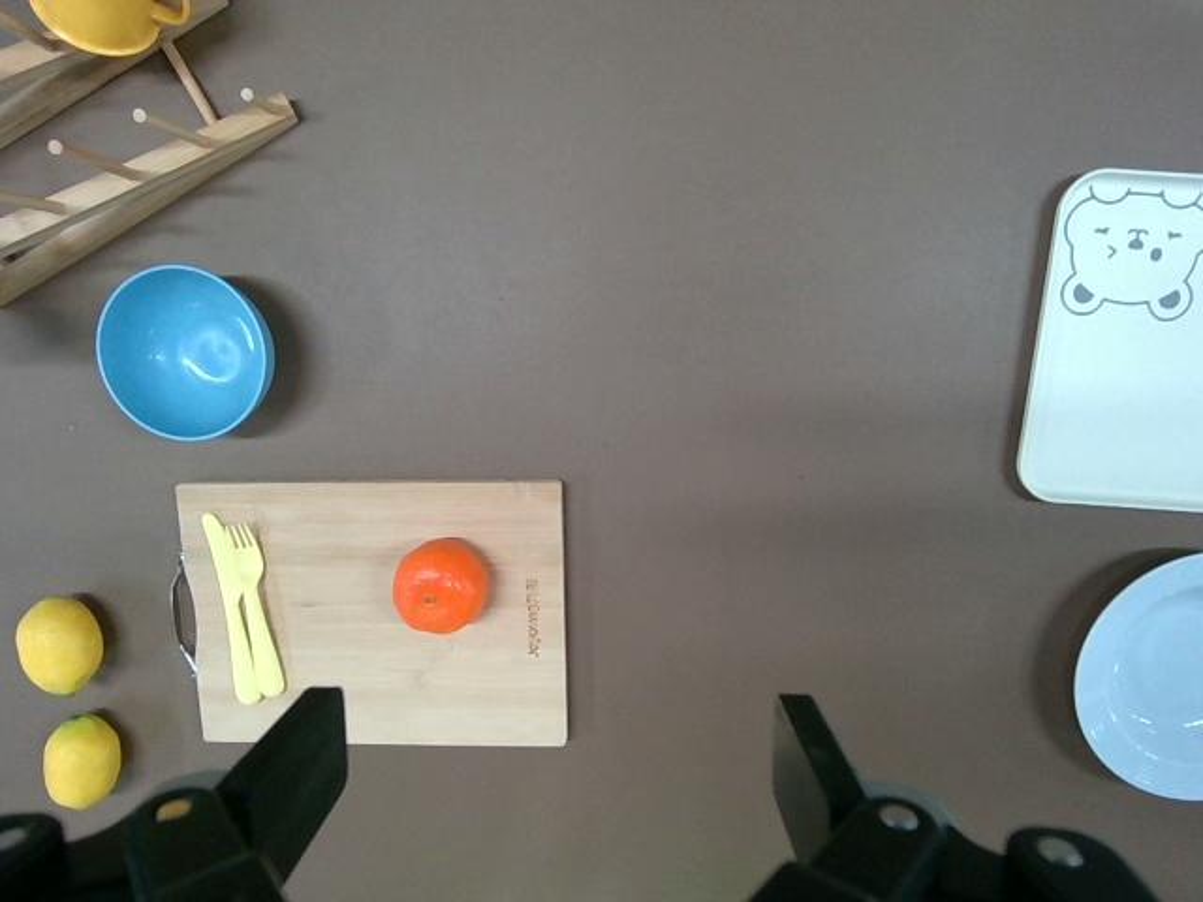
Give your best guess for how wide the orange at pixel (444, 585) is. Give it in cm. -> roughly 7.7 cm
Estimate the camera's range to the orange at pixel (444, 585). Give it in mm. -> 567 mm.
